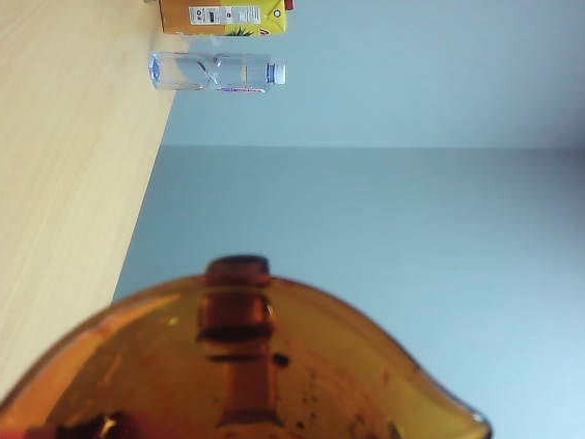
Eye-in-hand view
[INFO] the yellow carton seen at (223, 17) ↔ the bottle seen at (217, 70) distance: 11.2 cm
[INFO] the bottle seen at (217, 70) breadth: 6.0 cm
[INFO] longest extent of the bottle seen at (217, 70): 23.5 cm
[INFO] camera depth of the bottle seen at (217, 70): 81.6 cm
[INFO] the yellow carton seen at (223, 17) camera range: 84.9 cm
